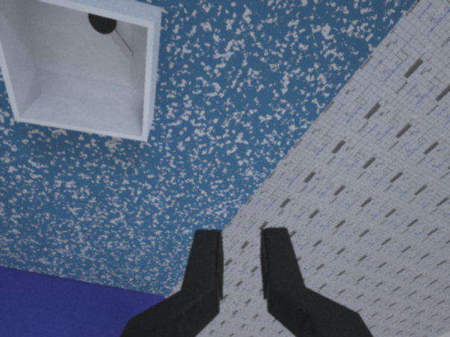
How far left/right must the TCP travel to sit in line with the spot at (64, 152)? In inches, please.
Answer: The off-center distance of the spot at (64, 152) from the gripper centerline is 8.8 inches to the left.
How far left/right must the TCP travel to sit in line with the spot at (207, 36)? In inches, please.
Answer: The off-center distance of the spot at (207, 36) from the gripper centerline is 1.2 inches to the left.
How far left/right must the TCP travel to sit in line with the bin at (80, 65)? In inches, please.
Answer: The off-center distance of the bin at (80, 65) from the gripper centerline is 6.4 inches to the left.
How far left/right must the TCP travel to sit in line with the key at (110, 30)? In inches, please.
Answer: The off-center distance of the key at (110, 30) from the gripper centerline is 4.8 inches to the left.
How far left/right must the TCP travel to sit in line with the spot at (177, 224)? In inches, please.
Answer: The off-center distance of the spot at (177, 224) from the gripper centerline is 3.9 inches to the left.
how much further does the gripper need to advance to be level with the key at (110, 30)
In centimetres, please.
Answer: Depth-wise, along the approach, the key at (110, 30) lies in front of the fingers by 24.6 centimetres.
